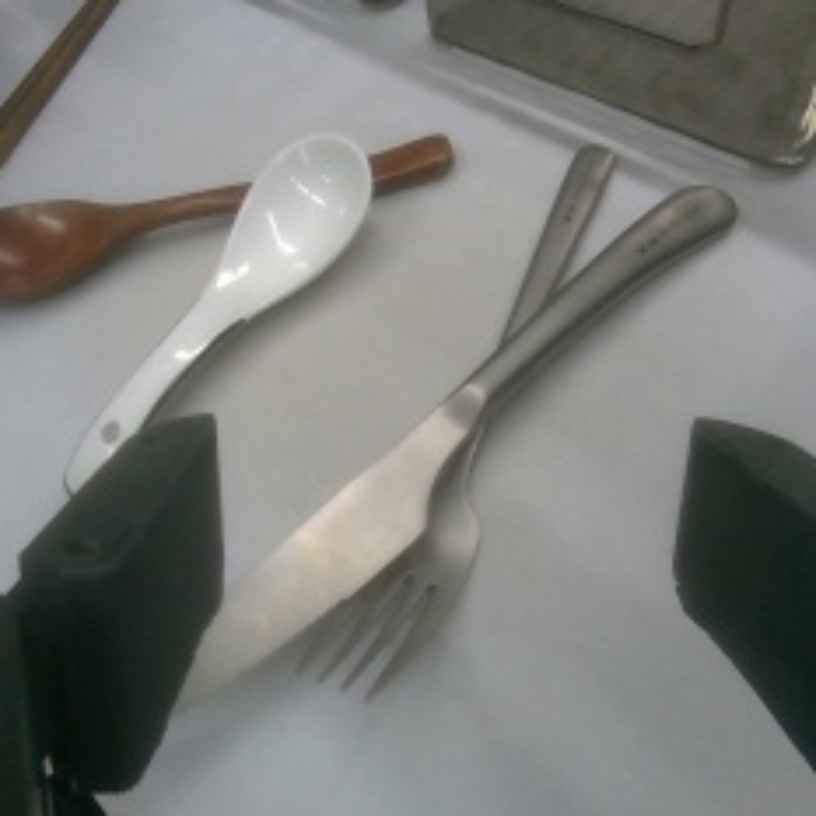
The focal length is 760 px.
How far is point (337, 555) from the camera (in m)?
0.177
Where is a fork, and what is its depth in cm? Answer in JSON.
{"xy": [393, 614], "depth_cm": 17.9}
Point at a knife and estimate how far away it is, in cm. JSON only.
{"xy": [362, 527], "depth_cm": 18.1}
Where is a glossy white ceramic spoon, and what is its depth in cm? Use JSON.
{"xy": [302, 211], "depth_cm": 23.6}
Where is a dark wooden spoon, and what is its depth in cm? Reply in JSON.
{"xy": [8, 253], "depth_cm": 24.5}
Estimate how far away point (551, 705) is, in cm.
16.7
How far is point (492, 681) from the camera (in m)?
0.172
